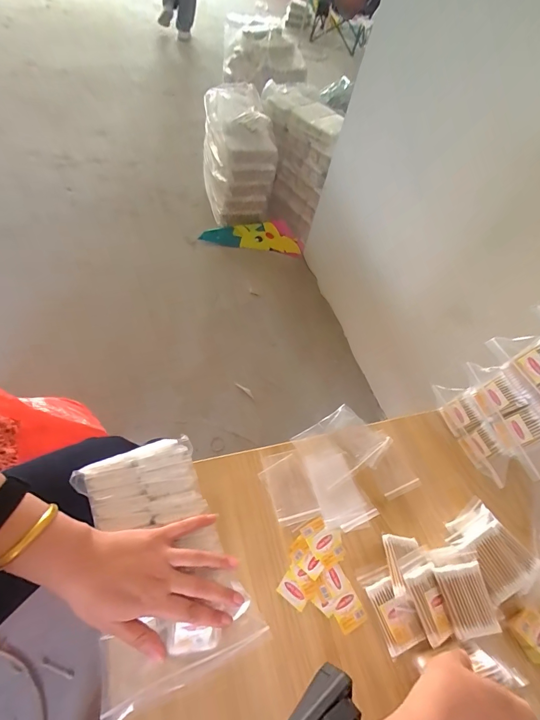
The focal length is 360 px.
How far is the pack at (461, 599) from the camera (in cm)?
45.3
